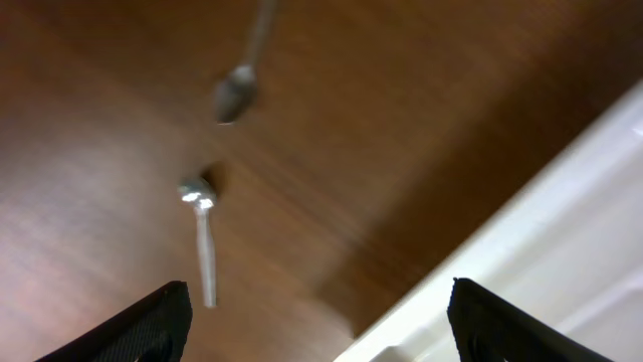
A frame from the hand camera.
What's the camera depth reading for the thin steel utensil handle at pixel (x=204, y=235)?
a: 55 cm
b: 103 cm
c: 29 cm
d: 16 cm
c
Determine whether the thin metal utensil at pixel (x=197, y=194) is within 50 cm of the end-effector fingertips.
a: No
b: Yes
b
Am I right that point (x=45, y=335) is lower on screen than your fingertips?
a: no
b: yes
b
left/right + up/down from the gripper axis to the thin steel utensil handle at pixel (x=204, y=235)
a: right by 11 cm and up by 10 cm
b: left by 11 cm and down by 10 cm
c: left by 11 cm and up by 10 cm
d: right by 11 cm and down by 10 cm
b
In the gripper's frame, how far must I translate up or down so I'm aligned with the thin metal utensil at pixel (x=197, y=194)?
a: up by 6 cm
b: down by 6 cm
b
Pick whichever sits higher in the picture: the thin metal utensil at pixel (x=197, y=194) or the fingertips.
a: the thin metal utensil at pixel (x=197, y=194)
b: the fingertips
a
